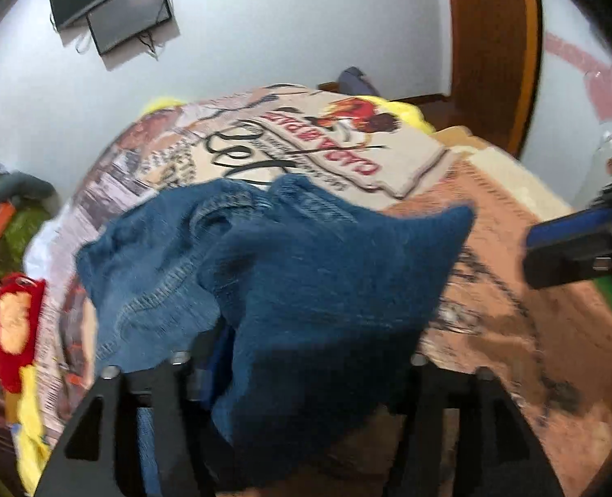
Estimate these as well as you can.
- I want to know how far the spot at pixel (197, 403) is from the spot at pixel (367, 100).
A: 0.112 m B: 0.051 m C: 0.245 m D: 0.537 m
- D
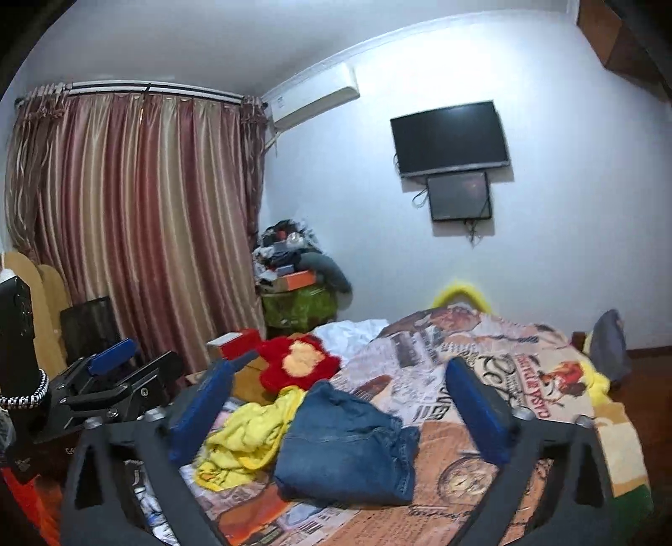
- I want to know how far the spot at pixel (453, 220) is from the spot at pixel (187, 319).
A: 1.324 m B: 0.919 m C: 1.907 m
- C
